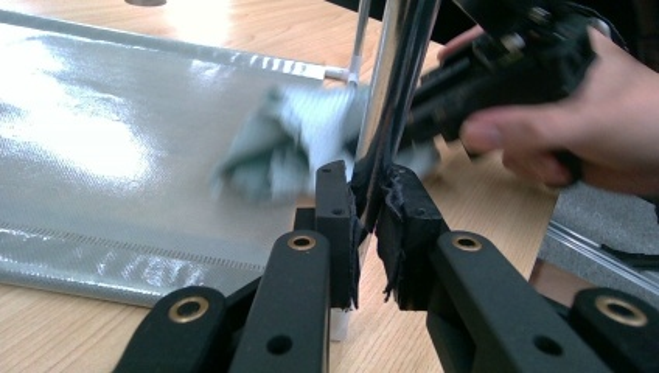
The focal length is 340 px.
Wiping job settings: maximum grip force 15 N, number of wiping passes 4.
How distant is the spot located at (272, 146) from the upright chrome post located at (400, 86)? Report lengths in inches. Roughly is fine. ~5 inches
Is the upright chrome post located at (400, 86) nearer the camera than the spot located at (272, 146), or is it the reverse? The upright chrome post sits closer.
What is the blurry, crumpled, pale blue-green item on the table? A cloth
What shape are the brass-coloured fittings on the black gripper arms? They are round rings with a hole in the middle.
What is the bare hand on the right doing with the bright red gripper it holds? The gripper it holds is black, not red.
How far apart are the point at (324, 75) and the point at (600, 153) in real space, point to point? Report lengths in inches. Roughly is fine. Around 10 inches.
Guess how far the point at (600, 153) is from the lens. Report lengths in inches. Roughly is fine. It's about 7 inches away.
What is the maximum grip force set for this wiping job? 15 N
